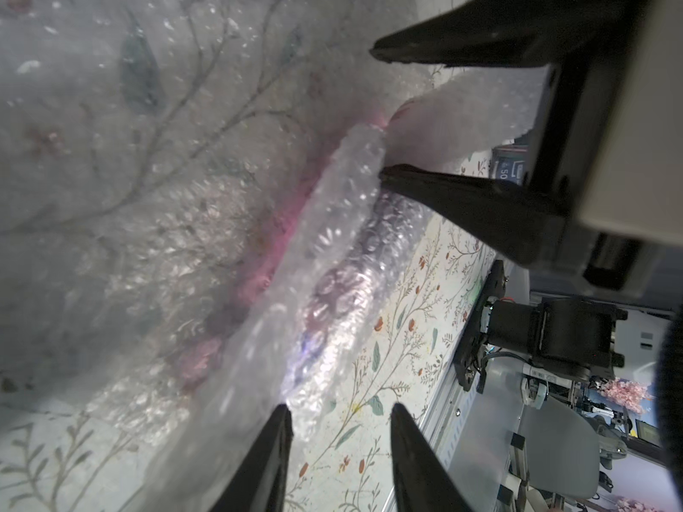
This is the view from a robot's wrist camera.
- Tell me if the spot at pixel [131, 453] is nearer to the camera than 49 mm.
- No.
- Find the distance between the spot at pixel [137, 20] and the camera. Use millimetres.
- 101 mm.
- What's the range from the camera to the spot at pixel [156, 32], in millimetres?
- 106 mm.
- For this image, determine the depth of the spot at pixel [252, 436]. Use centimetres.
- 11.5 cm.
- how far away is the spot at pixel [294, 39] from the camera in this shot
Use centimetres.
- 15.0 cm.
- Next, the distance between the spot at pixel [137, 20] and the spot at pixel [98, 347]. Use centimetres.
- 11.0 cm.
